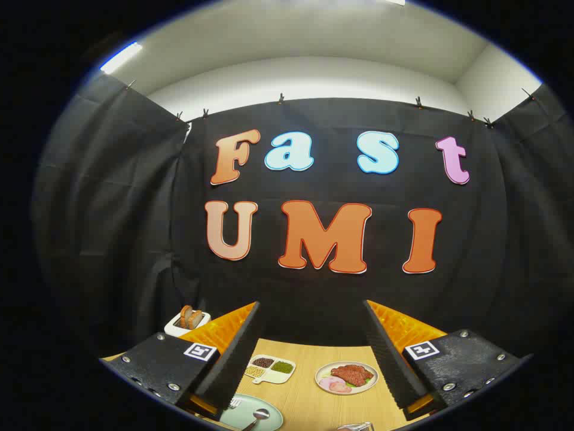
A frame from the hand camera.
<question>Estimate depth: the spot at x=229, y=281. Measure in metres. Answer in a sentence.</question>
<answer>From the lens, the spot at x=229, y=281 is about 0.862 metres away.</answer>
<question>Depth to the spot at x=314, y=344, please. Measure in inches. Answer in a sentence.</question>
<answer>Looking through the camera, the spot at x=314, y=344 is about 28.5 inches away.</answer>
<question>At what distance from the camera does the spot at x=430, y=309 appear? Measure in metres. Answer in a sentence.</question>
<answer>Along the camera's viewing axis, the spot at x=430, y=309 is 0.589 metres out.</answer>
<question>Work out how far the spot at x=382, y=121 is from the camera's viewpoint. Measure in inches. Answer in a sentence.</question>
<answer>The camera is separated from the spot at x=382, y=121 by 27.4 inches.</answer>
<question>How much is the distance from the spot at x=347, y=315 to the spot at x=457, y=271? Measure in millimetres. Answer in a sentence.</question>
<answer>The 3D distance between the spot at x=347, y=315 and the spot at x=457, y=271 comes to 536 millimetres.</answer>
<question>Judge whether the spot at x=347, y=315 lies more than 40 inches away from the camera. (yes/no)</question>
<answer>No</answer>
